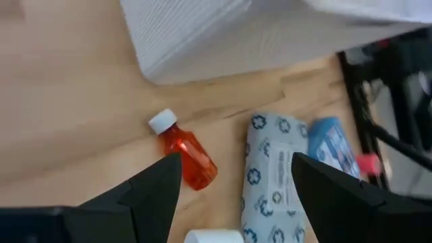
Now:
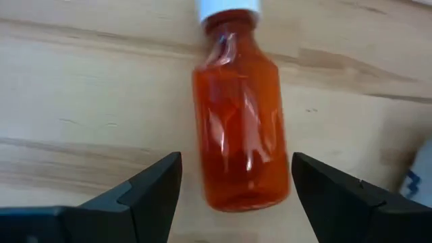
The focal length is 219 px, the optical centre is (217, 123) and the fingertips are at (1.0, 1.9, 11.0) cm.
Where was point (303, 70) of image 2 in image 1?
[196, 121]
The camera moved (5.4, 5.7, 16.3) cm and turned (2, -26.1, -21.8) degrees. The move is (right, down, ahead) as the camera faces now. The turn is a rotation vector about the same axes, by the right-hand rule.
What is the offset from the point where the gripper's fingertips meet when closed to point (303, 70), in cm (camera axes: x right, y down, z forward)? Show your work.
Match in image 1: (196, 121)
Lens distortion: small
With the camera's turn undone = (196, 121) rotated by (-2, 26.1, 21.8) degrees = (298, 140)
Disparity in y = 140 - 70 = 70 px
Pixels from centre = 140 - 123 = 17 px
Depth = (focal length · move down - pixels from centre · move ahead) / disparity = (219 · 5.7 - 17 · 16.3) / 70 = (1248.3 - 277.1) / 70 = 971.2 / 70 = 13.9 cm
Right of the camera = (x - centre x) · depth / focal length = (303 - 217) · 13.9 / 219 = 5.5 cm
Down from the camera = (y - centre y) · depth / focal length = (70 - 123) · 13.9 / 219 = -3.4 cm
Offset = (right, down, depth) - fingertips = (5.5, -3.4, 13.9) - (1.0, 1.9, 11.0) = (4.5, -5.3, 2.9) cm
Is that point where the fingertips would close? no
